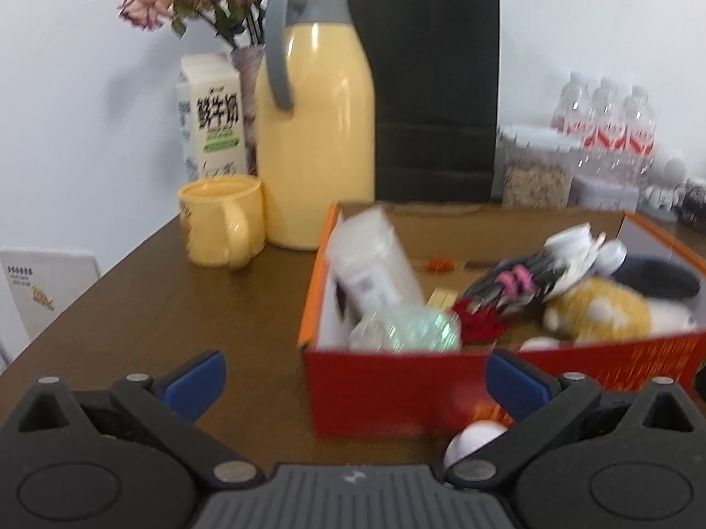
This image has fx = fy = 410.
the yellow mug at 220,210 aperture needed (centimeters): 9
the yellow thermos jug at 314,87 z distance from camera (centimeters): 39
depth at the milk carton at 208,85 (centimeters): 48
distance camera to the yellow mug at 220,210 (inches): 16
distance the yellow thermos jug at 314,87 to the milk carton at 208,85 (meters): 0.18
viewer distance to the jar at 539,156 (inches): 20
